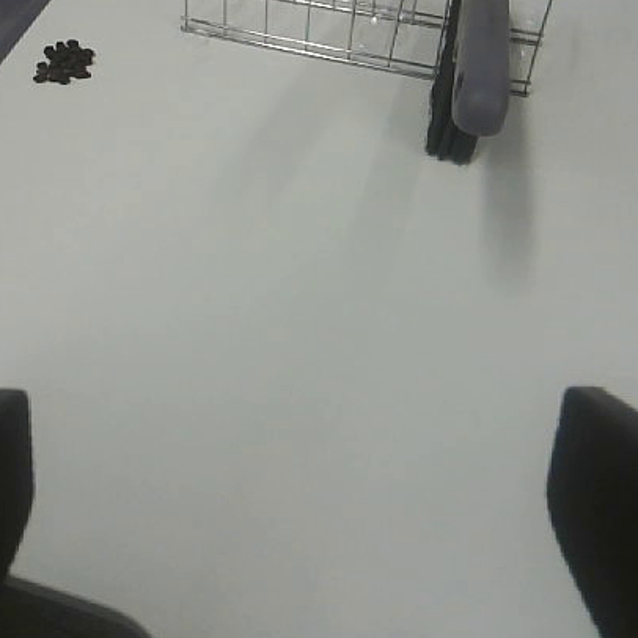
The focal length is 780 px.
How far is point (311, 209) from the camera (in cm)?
52.5
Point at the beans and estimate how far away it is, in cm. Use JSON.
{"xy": [66, 63], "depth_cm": 62.5}
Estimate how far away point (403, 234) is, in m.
0.513
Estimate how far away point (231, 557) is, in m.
0.363
